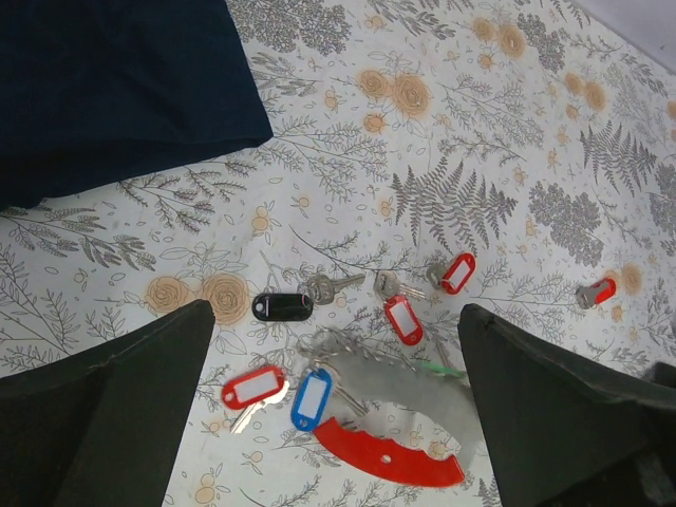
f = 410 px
**From which side should air be blown at the dark blue cloth @ 120,89 to move it away from the photo's middle, right or left?
A. right B. left**
A.

**Which of the red-tagged key @ 264,382 or the red tag @ 399,314 would come nearer the other if slid leftward in the camera's view?
A. the red-tagged key B. the red tag**
B.

**Would a rule saying the gripper must be to the left of the red-tagged key @ 264,382, in the camera's view, be satisfied?
A. no B. yes**
A.

